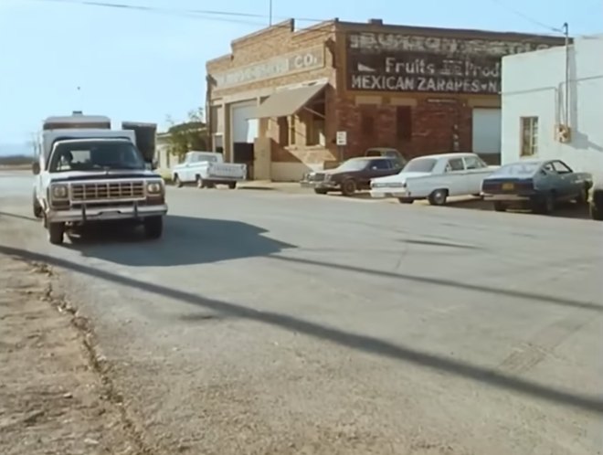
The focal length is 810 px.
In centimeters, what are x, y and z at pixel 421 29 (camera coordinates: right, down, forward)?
(629, -1035, 4259)

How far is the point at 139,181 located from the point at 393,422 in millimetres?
10961

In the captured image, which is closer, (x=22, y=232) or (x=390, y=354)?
(x=390, y=354)

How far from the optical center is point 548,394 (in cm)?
580

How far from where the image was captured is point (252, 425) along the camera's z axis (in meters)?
5.15

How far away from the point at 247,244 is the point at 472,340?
8.14 metres

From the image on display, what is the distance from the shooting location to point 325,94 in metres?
42.2

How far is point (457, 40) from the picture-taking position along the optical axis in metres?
43.6

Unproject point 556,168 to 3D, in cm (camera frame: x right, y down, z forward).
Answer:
(792, -183, 2527)

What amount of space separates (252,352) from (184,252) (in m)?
7.16

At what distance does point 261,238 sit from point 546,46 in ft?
124

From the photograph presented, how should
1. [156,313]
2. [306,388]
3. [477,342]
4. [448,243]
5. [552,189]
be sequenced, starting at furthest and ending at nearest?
[552,189], [448,243], [156,313], [477,342], [306,388]

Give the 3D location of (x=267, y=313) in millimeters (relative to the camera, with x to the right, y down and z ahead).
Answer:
(-364, 917, 8648)

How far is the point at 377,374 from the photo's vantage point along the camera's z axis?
632cm

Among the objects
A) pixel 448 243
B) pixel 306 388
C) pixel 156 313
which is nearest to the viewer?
pixel 306 388

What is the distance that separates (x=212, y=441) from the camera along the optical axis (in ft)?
16.0

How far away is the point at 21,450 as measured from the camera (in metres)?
4.79

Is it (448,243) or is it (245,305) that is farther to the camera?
(448,243)

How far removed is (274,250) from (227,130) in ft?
135

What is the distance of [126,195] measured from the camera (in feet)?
50.1

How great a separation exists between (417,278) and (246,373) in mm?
4957

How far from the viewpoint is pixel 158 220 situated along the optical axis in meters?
16.0
